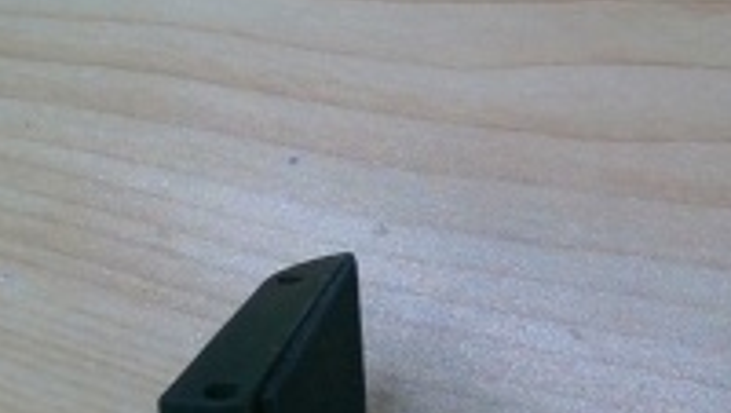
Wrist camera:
Find the distance between point (667, 363) and the camera. Roughly is fine. Answer: 10 cm
Is point (78, 352) at a shallower depth than point (312, 264)? Yes or no? Answer: no
From this vantage point, how far off is point (49, 400)? Roughly is fine. Answer: 12 cm
How far away from the viewer does point (692, 297) sit? Roughly is fine. Answer: 11 cm
Distance of point (648, 407) from the lens? Roughly is fine. Answer: 10 cm
Give me the depth of point (162, 5). Roughly is fine. Answer: 16 cm
Report the point-to-point distance between point (667, 363) and point (312, 264). Roughly is fine. Answer: 5 cm
